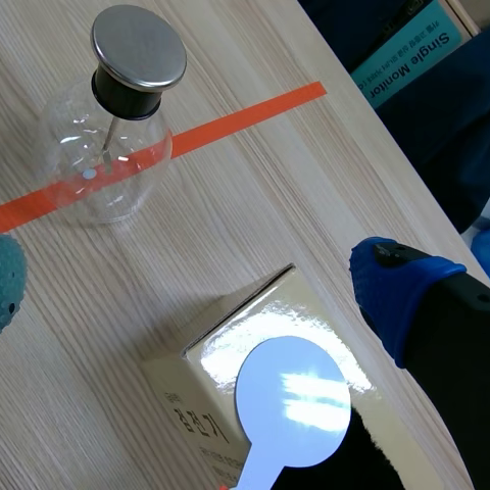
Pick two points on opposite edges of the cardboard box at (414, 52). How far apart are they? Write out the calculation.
Physical size ≈ 7.6 cm
Endpoints: (393, 24), (427, 70)
Size in the image = sqrt((427 - 393)^2 + (70 - 24)^2) = 57 px
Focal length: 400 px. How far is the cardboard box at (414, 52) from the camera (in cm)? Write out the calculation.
Depth = focal length * physical size / size in the image = 400 * 7.6 / 57 = 53.3 cm
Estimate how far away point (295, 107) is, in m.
0.46
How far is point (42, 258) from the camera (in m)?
0.30
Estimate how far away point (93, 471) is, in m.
0.27
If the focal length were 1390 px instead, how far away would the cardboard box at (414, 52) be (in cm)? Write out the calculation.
Depth = focal length * physical size / size in the image = 1390 * 7.6 / 57 = 185.3 cm
